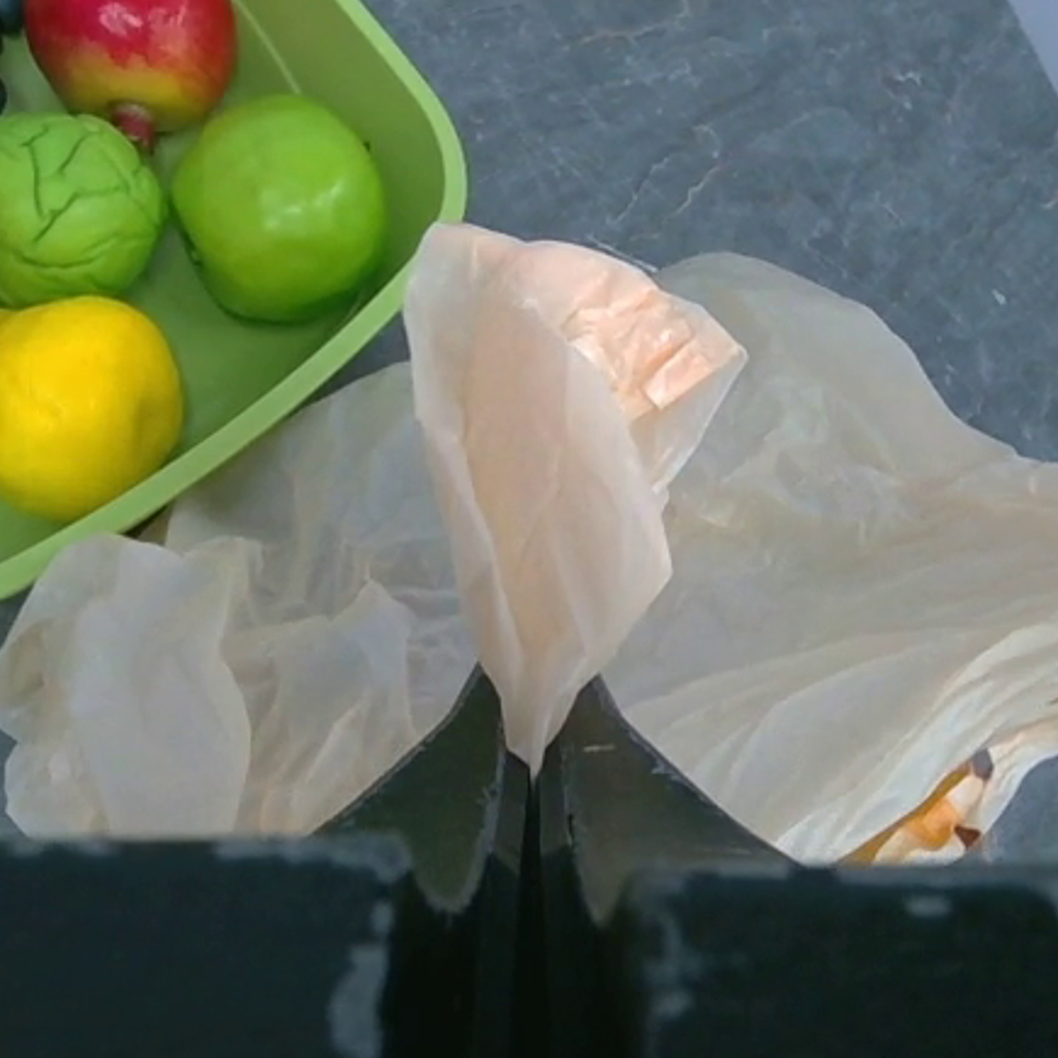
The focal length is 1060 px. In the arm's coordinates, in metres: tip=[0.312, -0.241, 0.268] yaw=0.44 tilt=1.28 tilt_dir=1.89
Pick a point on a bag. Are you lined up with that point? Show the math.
Bag: pixel (222, 679)
Where the gripper would land if it went straight down: (275, 824)
Error right in the picture ~ -0.033 m
Error up in the picture ~ 0.019 m
Picture right, in the arm's axes = (cos(yaw), sin(yaw)) = (cos(0.44), sin(0.44)) = (0.905, 0.426)
Picture up, in the arm's axes = (-sin(yaw), cos(yaw)) = (-0.426, 0.905)
Move = error right * picture right + error up * picture up = -0.033 * (0.905, 0.426) + 0.019 * (-0.426, 0.905) = (-0.038, 0.003) m
New position = tip + move = (0.312, -0.241) + (-0.038, 0.003) = (0.274, -0.238) m
Length of the move = sqrt((-0.038)**2 + 0.003**2) = 0.038 m
Lined up (within 0.02 m)? 0.038 >= 0.02, so no
